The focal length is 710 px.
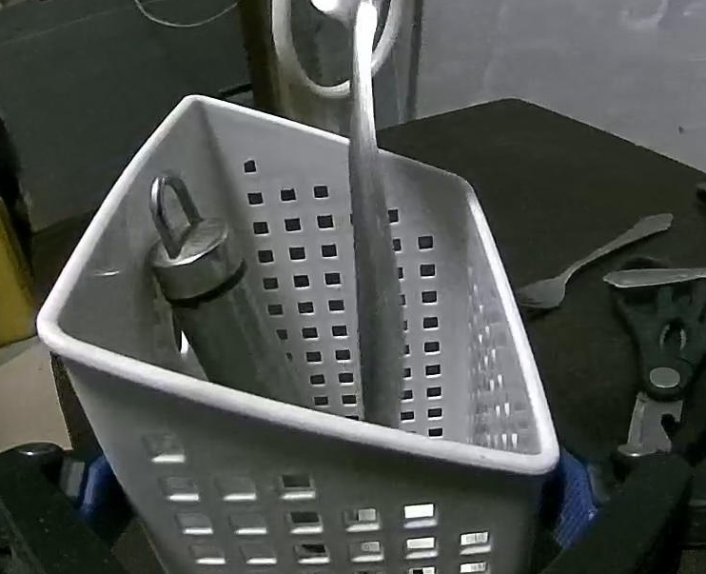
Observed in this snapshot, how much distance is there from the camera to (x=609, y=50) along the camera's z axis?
0.567 m

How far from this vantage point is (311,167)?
198mm

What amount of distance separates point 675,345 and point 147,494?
1.008 ft

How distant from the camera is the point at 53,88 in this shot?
1.059 m

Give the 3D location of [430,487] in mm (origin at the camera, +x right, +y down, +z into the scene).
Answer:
(12, 31, 107)

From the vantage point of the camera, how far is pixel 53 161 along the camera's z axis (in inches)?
44.32

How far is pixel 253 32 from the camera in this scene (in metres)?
0.920

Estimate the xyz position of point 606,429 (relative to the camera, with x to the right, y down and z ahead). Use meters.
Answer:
(0.116, 0.067, 0.309)

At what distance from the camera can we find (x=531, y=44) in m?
0.658

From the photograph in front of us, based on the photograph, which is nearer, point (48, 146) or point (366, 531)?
point (366, 531)

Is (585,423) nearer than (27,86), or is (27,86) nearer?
(585,423)

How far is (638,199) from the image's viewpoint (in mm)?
492

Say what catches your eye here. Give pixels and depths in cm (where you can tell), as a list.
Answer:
- steel spoon [362, 122]
- dark counter [584, 177]: 53.0 cm
- small fork [591, 257]: 42.5 cm
- white caddy [311, 352]

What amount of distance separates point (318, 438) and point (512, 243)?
0.376 meters

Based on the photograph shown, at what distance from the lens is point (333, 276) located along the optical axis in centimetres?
21.3

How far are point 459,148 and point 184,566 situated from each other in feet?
1.712

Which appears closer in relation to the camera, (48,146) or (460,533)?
(460,533)

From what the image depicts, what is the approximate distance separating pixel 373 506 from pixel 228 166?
118mm
